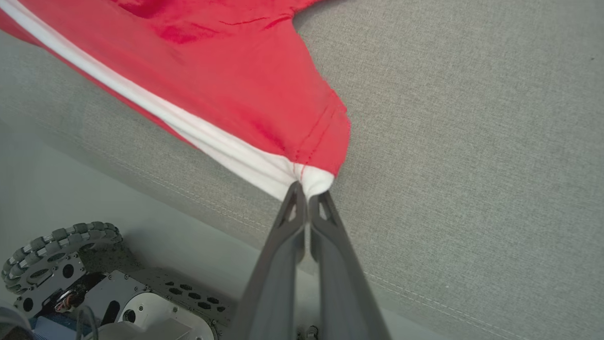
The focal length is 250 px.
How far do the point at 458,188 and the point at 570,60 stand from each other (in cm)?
16.3

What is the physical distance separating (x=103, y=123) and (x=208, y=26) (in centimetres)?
15.3

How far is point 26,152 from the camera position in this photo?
0.29 metres

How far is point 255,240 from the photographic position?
0.24 m

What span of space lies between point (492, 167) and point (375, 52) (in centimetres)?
14.3

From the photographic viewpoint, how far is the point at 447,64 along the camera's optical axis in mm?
227

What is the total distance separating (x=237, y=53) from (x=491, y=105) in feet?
0.76

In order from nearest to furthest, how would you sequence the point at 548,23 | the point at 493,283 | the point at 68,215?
1. the point at 493,283
2. the point at 548,23
3. the point at 68,215

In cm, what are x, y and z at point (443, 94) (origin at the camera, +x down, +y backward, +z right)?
(-6.7, -22.3, 12.5)

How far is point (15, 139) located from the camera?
0.963ft

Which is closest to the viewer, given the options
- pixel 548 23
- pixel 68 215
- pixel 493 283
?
pixel 493 283

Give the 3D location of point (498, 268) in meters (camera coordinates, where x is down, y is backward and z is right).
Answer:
(0.080, -0.205, 0.160)

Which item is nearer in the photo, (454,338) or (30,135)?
(454,338)

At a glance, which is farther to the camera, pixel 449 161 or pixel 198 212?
pixel 198 212

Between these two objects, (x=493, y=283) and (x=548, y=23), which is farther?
(x=548, y=23)

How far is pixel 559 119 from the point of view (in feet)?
0.70

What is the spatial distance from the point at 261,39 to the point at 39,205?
0.32m

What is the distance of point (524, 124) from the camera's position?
0.706ft

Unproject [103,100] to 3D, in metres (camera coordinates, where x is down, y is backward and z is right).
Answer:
(-0.075, -0.263, -0.213)

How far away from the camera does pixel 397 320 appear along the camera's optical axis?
217mm

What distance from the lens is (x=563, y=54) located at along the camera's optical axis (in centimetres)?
22.3

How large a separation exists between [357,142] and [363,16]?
0.12m

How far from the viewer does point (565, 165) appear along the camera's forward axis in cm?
20.8
